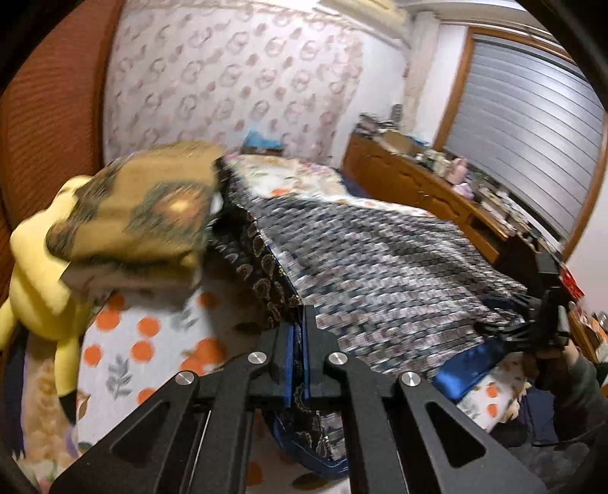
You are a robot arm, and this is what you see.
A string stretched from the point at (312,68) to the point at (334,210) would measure 193 cm.
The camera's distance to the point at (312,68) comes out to 155 cm.
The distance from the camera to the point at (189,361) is 16 cm.
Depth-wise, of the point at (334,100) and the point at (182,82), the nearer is the point at (182,82).
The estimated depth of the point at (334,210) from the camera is 39 cm.
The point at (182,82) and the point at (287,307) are 204 cm apart.
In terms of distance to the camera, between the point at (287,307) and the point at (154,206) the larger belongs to the point at (154,206).
